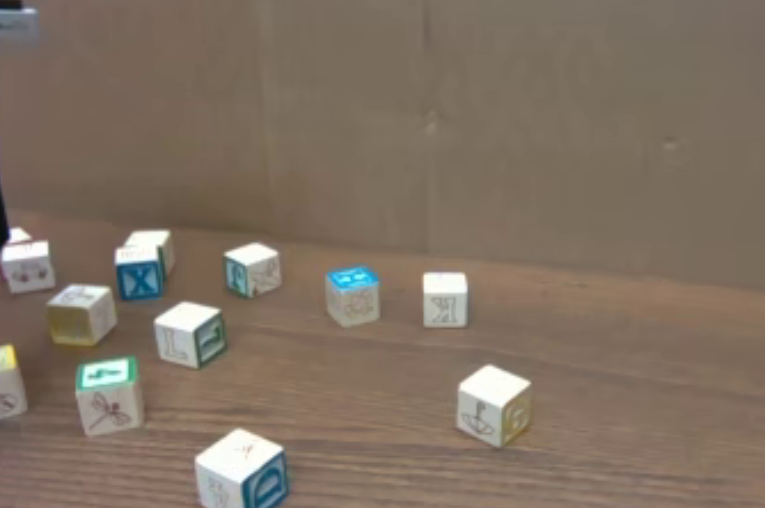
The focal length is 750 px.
(1) Looking at the picture, what's the actual width of the white cube near (191,323)? [mm] Answer in a sentence.
Solution: I'd say 42 mm.
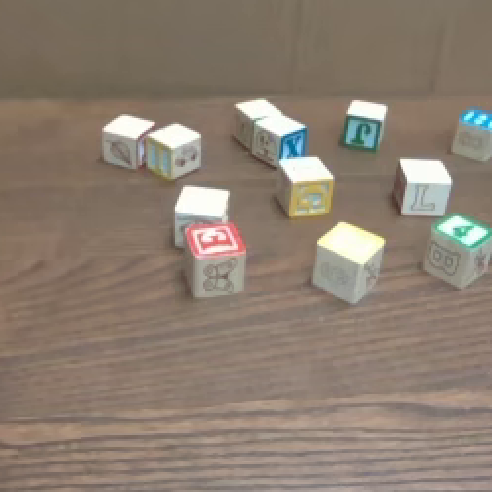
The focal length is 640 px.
(2) Looking at the picture, what's the actual width of the red-faced cube near (213,241)? [mm] Answer in a sentence.
Solution: I'd say 33 mm.
